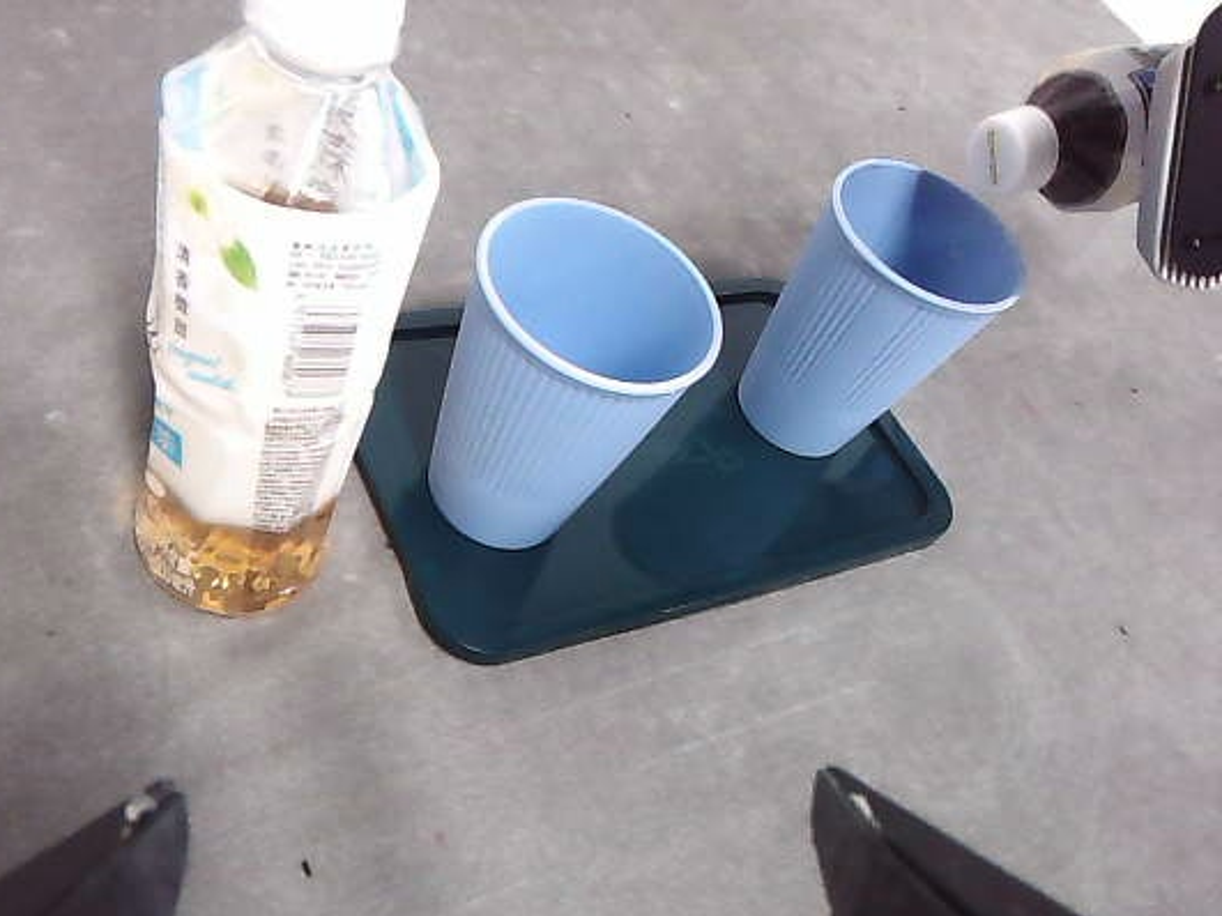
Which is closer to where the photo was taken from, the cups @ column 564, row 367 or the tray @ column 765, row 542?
the cups
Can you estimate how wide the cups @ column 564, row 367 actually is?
about 73 millimeters
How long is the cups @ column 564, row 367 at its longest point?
about 118 millimeters
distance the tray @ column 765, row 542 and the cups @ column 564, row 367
about 172 millimeters
